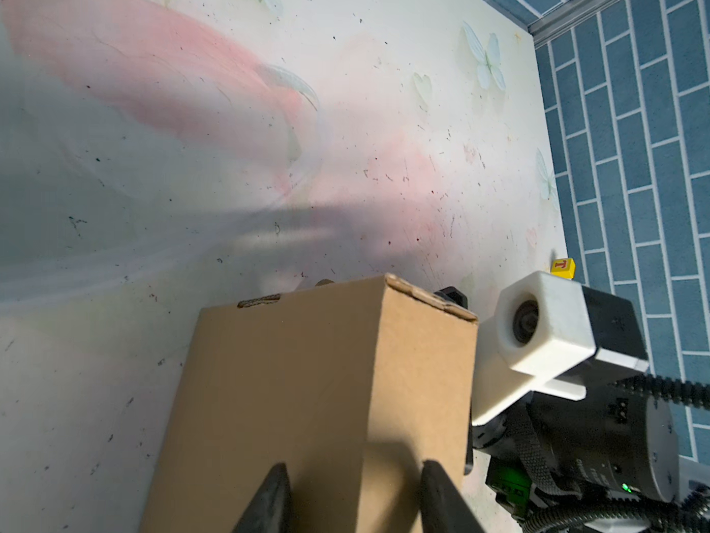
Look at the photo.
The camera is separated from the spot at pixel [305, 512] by 8.6cm.
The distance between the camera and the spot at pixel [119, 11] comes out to 19.9cm.
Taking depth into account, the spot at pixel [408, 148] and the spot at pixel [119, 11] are 25.0cm apart.
